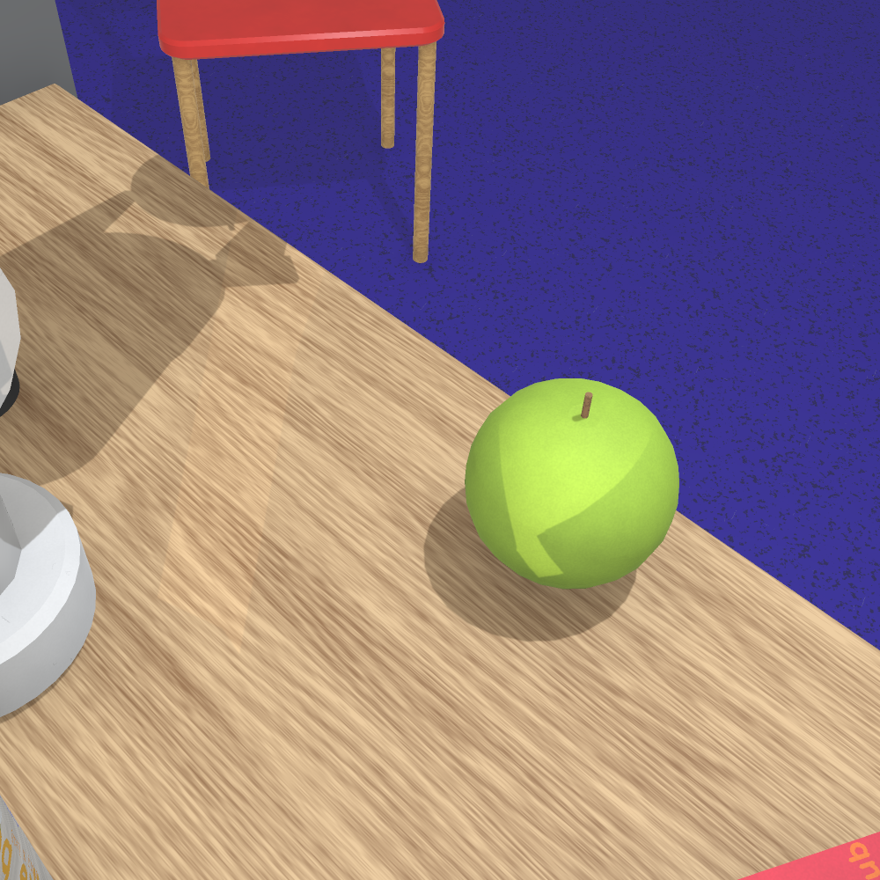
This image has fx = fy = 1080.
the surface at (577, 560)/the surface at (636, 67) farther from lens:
the surface at (636, 67)
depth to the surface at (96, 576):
39.4 centimeters
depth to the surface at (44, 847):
32.8 centimeters
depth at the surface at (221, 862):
32.7 centimeters
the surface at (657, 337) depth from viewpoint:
188.7 centimeters
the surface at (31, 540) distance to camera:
36.1 centimeters
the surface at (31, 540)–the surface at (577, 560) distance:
18.3 centimeters
